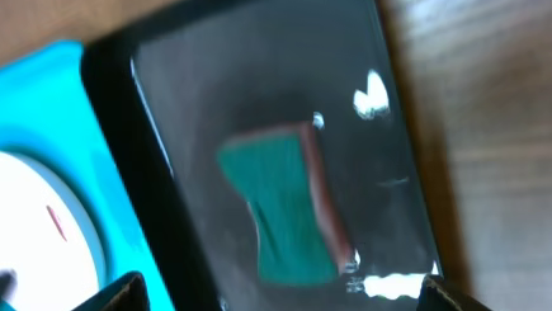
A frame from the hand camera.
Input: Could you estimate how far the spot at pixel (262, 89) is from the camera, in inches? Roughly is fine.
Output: Around 10 inches
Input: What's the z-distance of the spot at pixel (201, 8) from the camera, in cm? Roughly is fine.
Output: Around 24 centimetres
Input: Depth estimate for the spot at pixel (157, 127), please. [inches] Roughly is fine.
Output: Around 12 inches
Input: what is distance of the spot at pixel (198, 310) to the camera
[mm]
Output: Around 311 millimetres
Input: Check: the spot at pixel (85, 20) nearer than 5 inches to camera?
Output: No
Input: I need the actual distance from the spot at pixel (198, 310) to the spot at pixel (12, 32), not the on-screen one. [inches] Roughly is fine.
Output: Around 11 inches
